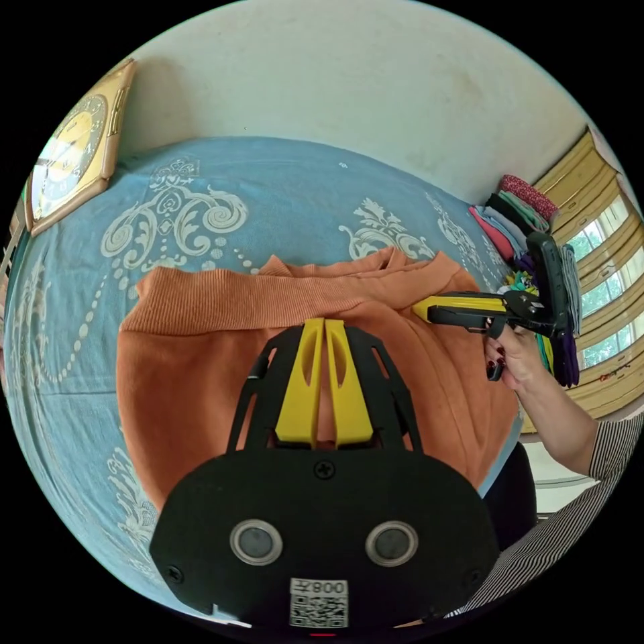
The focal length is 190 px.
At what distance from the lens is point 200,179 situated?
0.814 feet

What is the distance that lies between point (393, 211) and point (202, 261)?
44.9 centimetres

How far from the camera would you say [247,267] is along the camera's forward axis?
0.236m

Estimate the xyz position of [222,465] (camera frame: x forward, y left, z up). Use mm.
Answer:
(45, 32, -44)

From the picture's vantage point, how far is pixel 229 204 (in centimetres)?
25.5

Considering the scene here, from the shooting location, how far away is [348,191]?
1.226 ft

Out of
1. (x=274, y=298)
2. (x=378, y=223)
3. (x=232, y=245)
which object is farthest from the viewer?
(x=378, y=223)

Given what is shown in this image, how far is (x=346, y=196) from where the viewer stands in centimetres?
36.2

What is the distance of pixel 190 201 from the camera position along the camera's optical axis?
0.758 feet

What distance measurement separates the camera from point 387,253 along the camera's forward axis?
302mm

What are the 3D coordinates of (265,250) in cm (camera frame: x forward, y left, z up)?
(25.3, 8.4, 11.0)

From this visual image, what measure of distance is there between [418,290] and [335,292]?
6.02 inches

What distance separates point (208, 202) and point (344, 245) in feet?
0.818

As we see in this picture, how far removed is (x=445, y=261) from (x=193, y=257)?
473 millimetres

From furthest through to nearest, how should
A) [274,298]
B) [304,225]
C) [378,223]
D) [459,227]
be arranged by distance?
[459,227], [378,223], [304,225], [274,298]

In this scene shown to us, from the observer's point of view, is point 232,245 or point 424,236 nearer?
point 232,245

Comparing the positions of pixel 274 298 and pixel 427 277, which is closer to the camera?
pixel 274 298

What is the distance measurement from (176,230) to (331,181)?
0.345m

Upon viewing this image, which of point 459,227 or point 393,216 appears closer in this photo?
point 393,216

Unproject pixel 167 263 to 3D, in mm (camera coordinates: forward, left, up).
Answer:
(195, 214, 87)

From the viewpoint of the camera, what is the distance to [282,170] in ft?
1.062

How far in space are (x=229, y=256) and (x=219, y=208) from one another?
0.107m

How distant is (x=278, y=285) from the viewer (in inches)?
7.89
